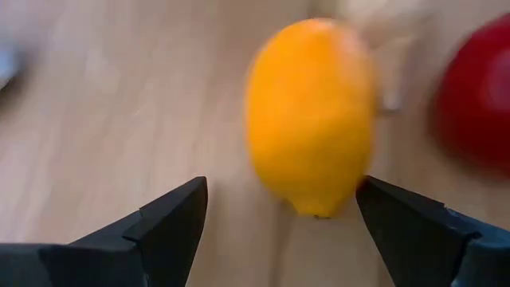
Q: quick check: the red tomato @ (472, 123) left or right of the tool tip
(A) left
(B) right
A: B
